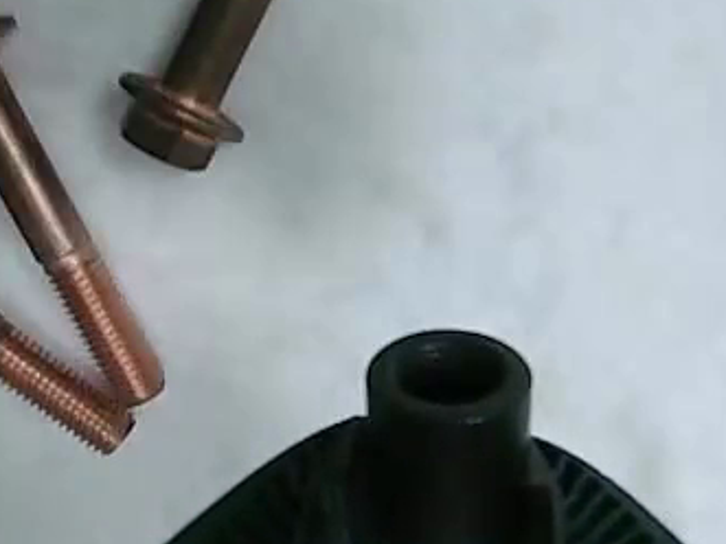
Prompt: what is distance of point x=683, y=20 to the camera
Tell me briefly.
Response: The camera sees point x=683, y=20 at a depth of 158 mm.

Prompt: Work out which of point x=321, y=512 and point x=132, y=499 is closer to the camera. Tell me briefly.
Response: In the comparison between point x=321, y=512 and point x=132, y=499, the closer to the camera is point x=321, y=512.

Prompt: What's the distance from my viewpoint to point x=145, y=69? Tell me briefly.
Response: Relative to the camera, point x=145, y=69 sits at a depth of 170 mm.

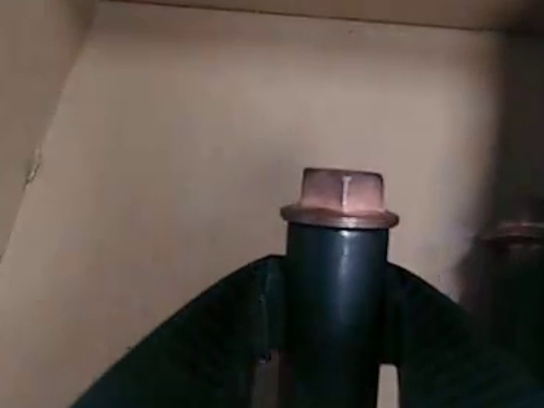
Prompt: what is distance of point x=15, y=286 to the camera
Tell me briefly.
Response: The camera sees point x=15, y=286 at a depth of 199 mm.

Prompt: Work out which of point x=21, y=121 and point x=513, y=192 is closer to the camera. Tell me briefly.
Response: In the comparison between point x=21, y=121 and point x=513, y=192, the closer to the camera is point x=513, y=192.

Prompt: What's the distance from my viewpoint to point x=396, y=62? Tell me briefly.
Response: Relative to the camera, point x=396, y=62 sits at a depth of 194 mm.

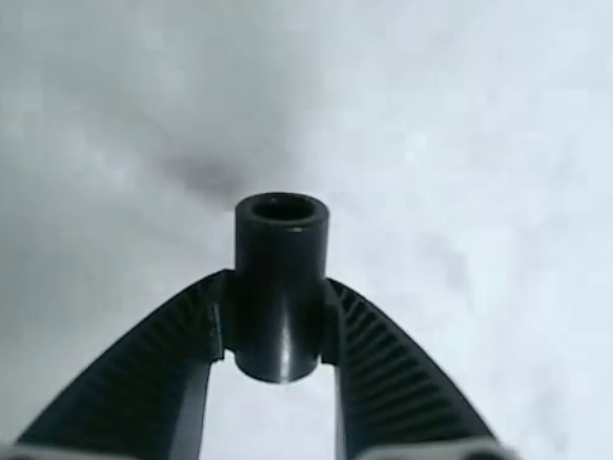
Prompt: what is distance of point x=244, y=214 to the camera
Tell me briefly.
Response: The camera sees point x=244, y=214 at a depth of 122 mm.

Prompt: Work out which of point x=53, y=357 and point x=473, y=62 is closer to the camera. Tell me briefly.
Response: In the comparison between point x=53, y=357 and point x=473, y=62, the closer to the camera is point x=473, y=62.

Prompt: What's the distance from my viewpoint to point x=75, y=401? Tell me briefly.
Response: Relative to the camera, point x=75, y=401 sits at a depth of 92 mm.

